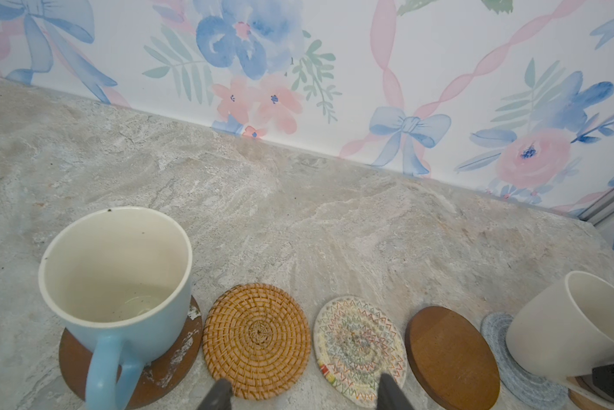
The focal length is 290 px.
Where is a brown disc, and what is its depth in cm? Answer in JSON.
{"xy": [449, 353], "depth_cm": 32.7}
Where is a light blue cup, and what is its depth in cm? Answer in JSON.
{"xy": [115, 266], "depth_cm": 23.0}
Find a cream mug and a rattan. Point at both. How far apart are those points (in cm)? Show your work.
Cream mug: at (580, 328), depth ≈ 27.0 cm
Rattan: at (258, 339), depth ≈ 28.7 cm
Gap across the image ≈ 30.0 cm
Depth gap = 28.7 - 27.0 = 1.7 cm
Total distance = sqrt(gap across the image^2 + depth gap^2) = sqrt(30.0^2 + 1.7^2) = 30.0 cm
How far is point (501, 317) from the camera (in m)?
0.39
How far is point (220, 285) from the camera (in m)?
0.32
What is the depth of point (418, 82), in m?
0.47
